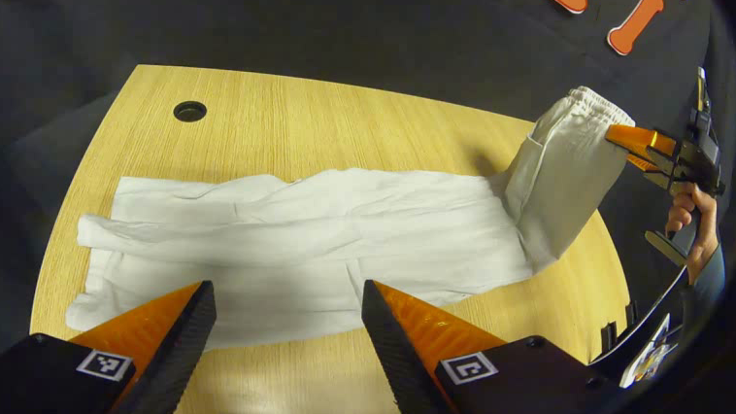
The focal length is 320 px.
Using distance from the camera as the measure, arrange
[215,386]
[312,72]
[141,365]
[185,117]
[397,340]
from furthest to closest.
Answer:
1. [312,72]
2. [185,117]
3. [215,386]
4. [397,340]
5. [141,365]

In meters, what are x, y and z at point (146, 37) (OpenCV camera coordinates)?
(-0.399, -0.353, 0.383)

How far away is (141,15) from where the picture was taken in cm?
33.0

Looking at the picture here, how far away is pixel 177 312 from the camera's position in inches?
4.14

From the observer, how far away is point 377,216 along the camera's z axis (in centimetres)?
46.0

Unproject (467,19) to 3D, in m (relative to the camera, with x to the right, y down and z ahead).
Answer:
(0.212, -0.371, 0.461)

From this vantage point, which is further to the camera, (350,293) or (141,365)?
(350,293)

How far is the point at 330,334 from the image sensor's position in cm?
33.7

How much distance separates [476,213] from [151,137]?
57.2cm

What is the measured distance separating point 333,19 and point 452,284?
1.726ft

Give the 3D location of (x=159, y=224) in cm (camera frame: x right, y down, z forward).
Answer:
(-25.3, 3.4, 32.2)

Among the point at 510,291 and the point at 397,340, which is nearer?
the point at 397,340

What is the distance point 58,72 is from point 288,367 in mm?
658

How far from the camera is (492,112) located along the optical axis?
0.80m

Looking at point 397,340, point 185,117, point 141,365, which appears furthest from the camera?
point 185,117

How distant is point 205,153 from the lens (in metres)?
0.42

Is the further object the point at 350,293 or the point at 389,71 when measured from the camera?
the point at 389,71

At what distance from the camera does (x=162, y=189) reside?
34.7 cm

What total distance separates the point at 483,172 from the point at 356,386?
1.723ft

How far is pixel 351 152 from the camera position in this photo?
54.2cm

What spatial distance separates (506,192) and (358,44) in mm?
431

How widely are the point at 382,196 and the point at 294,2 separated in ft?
1.30

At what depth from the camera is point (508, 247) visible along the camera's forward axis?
518mm
